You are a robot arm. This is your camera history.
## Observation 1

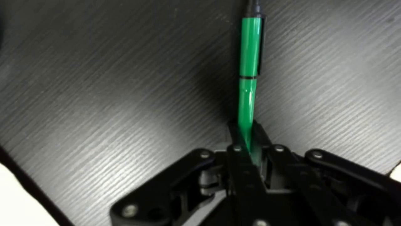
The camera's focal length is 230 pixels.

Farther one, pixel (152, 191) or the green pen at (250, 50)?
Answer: The green pen at (250, 50)
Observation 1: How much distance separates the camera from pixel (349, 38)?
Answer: About 154 millimeters
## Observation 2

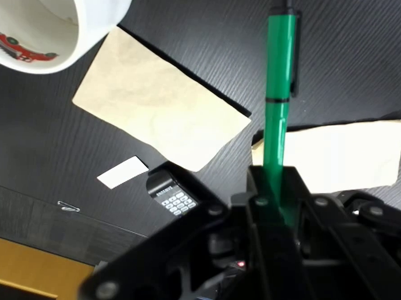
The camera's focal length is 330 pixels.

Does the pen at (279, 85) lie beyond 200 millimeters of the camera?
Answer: No
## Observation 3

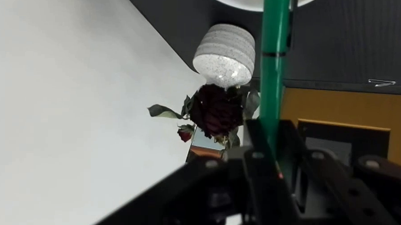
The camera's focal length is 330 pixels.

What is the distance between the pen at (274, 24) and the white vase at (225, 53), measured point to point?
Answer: About 234 millimeters
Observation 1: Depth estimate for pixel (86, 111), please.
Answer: About 163 millimeters
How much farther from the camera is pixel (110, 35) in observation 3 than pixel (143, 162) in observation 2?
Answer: 110 millimeters
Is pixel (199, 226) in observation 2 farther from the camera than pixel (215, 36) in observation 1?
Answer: No
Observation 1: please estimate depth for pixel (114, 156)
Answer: About 174 millimeters
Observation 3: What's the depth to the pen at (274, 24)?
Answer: About 140 millimeters
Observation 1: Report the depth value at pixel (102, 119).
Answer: About 165 millimeters
